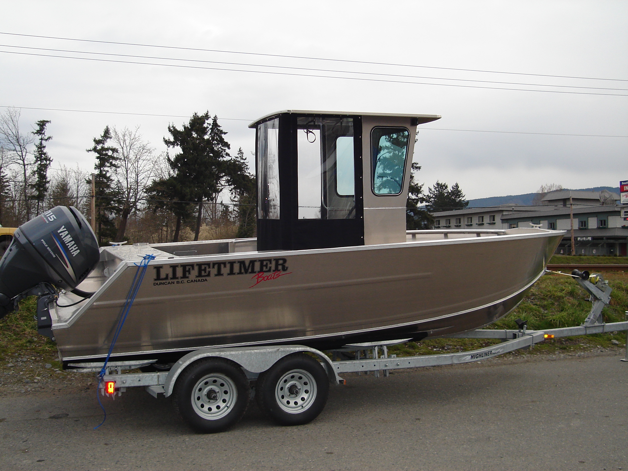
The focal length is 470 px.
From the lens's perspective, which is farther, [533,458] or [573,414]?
[573,414]

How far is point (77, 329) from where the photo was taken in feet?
13.2

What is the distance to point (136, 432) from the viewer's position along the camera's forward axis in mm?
4336

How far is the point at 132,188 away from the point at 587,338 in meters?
26.7

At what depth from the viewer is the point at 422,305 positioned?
16.3ft

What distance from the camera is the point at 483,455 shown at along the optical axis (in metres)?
3.73

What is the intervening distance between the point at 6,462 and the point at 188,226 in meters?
25.8

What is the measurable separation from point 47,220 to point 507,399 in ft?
16.4

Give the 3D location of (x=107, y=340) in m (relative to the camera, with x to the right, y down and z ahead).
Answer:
(-1.82, 0.93, 4.15)

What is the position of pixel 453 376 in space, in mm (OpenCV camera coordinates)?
(1808, 1826, 6094)

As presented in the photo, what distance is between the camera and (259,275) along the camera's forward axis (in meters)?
4.29

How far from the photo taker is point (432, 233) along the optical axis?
7145mm

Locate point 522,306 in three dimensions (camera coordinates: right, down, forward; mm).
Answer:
(3670, 1244, 8297)

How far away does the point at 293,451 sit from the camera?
387cm

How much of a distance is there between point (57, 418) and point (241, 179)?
2740 centimetres

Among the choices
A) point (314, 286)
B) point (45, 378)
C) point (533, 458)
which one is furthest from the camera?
point (45, 378)

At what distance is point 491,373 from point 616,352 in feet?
8.06

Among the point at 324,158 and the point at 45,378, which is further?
the point at 45,378

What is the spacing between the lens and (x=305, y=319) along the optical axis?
460cm

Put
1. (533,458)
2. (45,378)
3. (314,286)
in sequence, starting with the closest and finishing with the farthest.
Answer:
(533,458) → (314,286) → (45,378)

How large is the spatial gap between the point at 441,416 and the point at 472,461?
1.04 meters

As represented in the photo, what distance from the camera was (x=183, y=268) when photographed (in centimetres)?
412
